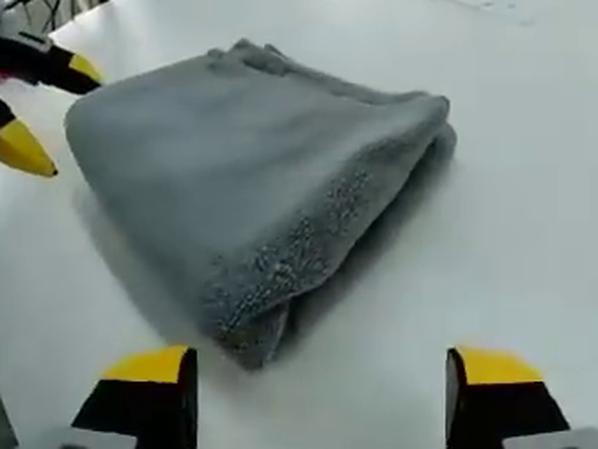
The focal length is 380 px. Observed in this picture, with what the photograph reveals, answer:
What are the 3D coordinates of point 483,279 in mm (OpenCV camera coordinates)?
(90, 29, 168)

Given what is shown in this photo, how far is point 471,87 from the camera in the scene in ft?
0.85

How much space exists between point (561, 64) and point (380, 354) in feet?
1.03

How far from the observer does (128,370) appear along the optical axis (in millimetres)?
92

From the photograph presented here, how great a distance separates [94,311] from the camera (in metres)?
0.19

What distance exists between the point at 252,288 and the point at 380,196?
0.07 metres

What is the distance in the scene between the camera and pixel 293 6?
40.2cm

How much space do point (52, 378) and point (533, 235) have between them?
274 millimetres

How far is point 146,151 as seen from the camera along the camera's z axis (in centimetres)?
19.1

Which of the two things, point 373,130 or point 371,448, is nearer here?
point 371,448

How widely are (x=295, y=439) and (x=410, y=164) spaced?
0.14m

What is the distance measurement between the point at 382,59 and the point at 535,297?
23.4 centimetres

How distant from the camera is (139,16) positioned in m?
0.49

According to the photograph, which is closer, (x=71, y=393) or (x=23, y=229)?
(x=71, y=393)

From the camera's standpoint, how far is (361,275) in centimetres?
18.0

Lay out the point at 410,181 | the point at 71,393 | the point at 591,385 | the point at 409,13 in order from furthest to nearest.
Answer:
the point at 409,13, the point at 410,181, the point at 71,393, the point at 591,385

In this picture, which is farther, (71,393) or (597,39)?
(597,39)

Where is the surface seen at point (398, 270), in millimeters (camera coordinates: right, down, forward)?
(48, 23, 179)

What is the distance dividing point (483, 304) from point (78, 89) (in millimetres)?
321

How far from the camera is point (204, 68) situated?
25.7 centimetres

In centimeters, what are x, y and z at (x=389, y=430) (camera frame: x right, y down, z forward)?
(3.6, 8.5, 13.5)

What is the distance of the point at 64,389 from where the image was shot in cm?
15.9

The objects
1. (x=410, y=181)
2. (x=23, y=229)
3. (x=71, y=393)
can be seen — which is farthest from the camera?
(x=23, y=229)
